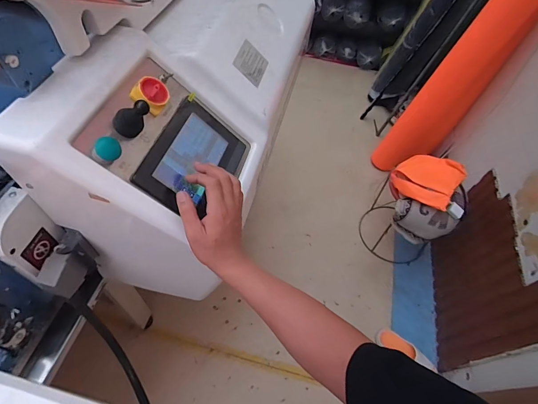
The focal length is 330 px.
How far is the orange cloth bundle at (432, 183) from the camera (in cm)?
146.6
